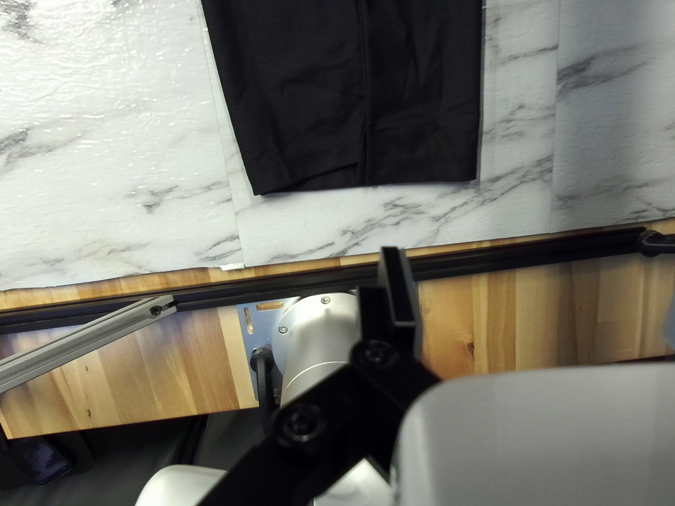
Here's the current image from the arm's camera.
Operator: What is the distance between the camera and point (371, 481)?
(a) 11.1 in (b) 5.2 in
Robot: a
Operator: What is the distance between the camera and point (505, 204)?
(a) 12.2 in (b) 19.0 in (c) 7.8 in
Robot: b
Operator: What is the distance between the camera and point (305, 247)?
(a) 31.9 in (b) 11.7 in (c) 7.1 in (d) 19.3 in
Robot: d
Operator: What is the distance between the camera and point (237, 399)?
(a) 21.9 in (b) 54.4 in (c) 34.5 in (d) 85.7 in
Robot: a
